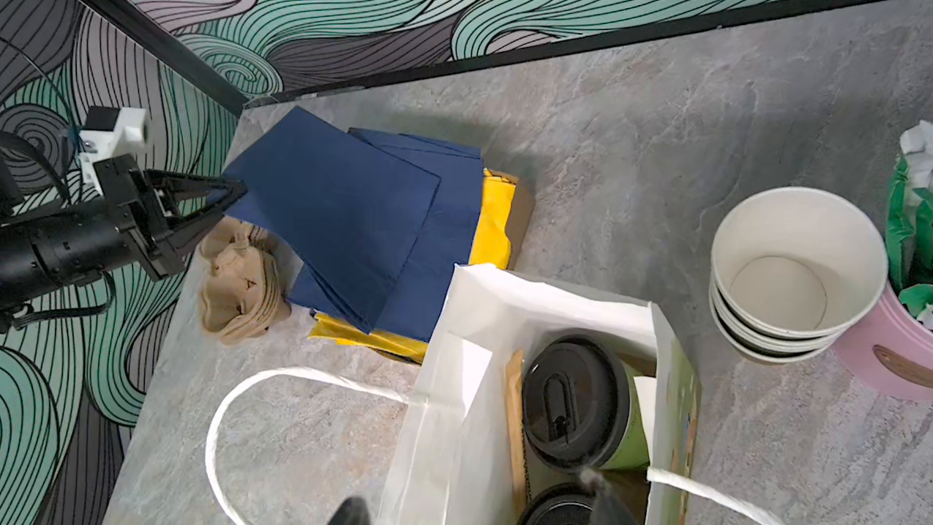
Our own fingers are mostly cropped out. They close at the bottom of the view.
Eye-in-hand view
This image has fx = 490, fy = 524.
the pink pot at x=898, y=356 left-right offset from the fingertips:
27.0 centimetres right.
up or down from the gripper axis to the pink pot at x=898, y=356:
Down.
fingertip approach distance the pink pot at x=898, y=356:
18.5 centimetres.
